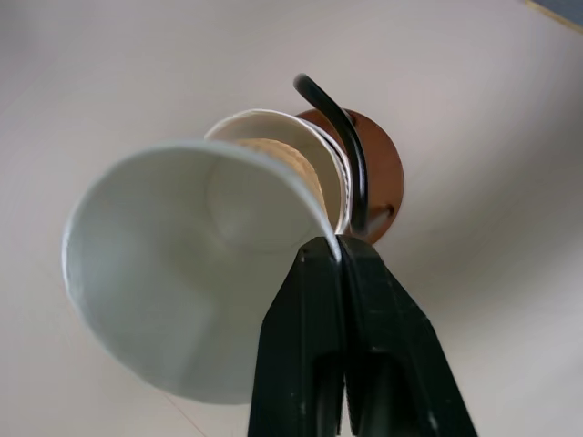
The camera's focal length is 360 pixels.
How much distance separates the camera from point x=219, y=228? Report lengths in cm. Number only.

15.5

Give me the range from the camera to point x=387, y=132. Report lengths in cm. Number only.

24.3

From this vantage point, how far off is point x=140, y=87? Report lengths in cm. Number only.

29.0

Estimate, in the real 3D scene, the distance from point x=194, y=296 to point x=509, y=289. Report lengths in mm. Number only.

211

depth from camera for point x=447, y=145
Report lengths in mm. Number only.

235

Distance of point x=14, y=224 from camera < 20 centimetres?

no

